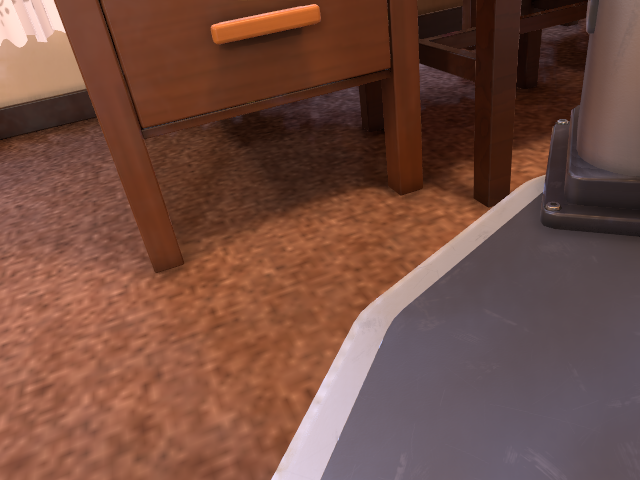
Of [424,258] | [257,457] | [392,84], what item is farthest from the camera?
[392,84]

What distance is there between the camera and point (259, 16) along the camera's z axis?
0.56 meters

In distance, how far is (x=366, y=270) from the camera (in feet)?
2.05

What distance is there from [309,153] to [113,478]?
2.160 ft

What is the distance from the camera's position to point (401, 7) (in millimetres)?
639

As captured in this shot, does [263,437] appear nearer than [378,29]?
Yes

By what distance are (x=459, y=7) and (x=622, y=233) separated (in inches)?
63.03

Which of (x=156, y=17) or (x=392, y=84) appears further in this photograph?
(x=392, y=84)

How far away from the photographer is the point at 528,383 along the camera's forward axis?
0.14 meters

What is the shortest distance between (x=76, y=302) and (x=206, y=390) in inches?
10.18

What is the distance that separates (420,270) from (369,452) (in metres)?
0.08

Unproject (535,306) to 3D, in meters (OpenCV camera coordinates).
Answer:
(0.071, 0.022, 0.170)

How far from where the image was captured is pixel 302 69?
62.9 cm

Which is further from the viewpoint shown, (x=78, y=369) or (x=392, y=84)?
(x=392, y=84)

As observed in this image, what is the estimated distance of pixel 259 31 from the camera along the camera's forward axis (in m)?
0.56

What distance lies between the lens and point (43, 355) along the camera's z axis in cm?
57.2

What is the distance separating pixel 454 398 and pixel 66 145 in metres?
1.25

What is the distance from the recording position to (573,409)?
13.5 cm

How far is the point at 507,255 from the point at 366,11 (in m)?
0.51

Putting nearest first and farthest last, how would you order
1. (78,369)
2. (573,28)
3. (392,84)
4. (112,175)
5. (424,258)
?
(78,369) → (424,258) → (392,84) → (112,175) → (573,28)

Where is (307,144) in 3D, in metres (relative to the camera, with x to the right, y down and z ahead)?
(-0.024, -0.184, 0.999)

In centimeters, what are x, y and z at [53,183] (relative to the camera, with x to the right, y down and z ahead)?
(-51.6, -10.9, 100.3)

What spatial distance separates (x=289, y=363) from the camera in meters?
0.51
